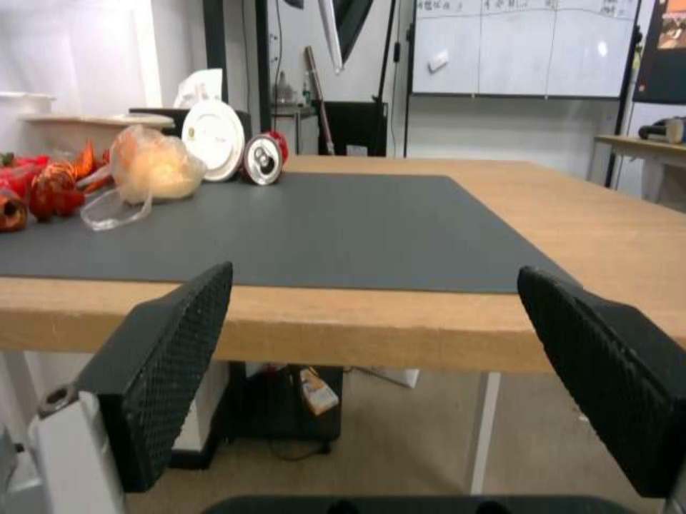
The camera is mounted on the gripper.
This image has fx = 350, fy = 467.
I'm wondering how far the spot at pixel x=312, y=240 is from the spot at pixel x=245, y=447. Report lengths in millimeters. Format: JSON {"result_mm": 1027}
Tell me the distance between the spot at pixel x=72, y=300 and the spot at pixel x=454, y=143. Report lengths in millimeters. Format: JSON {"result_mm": 2965}
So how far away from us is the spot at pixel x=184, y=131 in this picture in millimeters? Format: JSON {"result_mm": 494}
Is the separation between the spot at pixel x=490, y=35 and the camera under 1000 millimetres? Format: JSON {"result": false}
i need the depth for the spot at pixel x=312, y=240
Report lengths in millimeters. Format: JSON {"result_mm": 285}
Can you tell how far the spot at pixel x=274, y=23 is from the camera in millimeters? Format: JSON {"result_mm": 2472}
